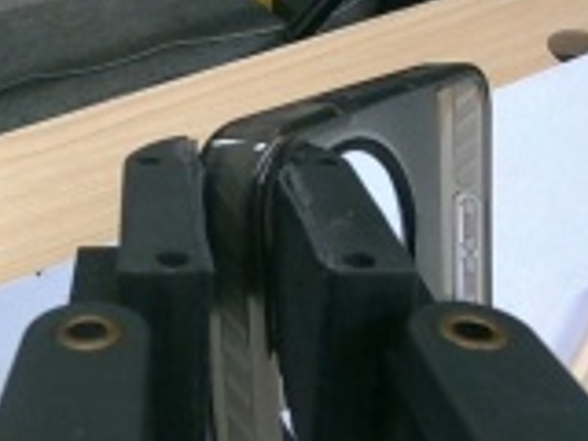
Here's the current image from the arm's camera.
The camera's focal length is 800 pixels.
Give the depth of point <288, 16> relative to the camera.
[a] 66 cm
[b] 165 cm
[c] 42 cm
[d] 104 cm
b
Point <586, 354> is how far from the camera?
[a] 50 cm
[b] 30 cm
b
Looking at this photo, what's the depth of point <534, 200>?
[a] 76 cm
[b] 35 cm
b
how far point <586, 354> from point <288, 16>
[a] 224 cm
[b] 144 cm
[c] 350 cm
b
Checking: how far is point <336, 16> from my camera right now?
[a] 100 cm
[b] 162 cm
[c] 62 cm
b
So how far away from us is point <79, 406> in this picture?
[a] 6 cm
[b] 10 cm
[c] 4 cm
a
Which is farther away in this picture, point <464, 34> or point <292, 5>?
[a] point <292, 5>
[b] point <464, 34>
a
